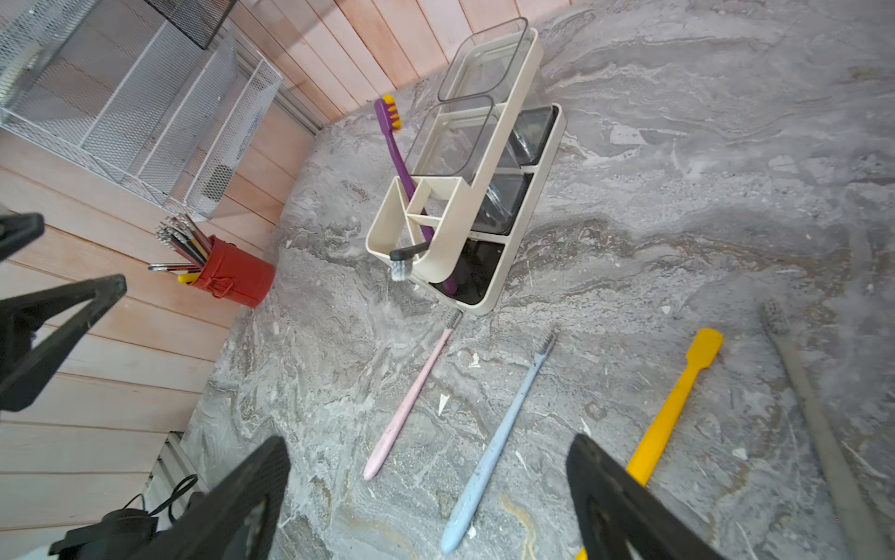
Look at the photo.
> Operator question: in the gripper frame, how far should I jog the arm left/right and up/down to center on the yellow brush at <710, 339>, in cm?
The gripper should go 17.8 cm right and 3.5 cm down.
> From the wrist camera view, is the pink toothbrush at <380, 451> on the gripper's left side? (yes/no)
Yes
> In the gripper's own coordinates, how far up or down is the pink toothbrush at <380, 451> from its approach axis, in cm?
Move the gripper 20.6 cm down.
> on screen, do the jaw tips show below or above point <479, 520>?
The jaw tips appear above point <479, 520> in the photo.
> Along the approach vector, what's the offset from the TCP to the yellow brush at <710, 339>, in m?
0.100 m or so.
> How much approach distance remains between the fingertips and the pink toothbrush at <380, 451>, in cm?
Approximately 15.0 cm.
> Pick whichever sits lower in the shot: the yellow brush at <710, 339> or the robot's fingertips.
The robot's fingertips are lower in the shot.
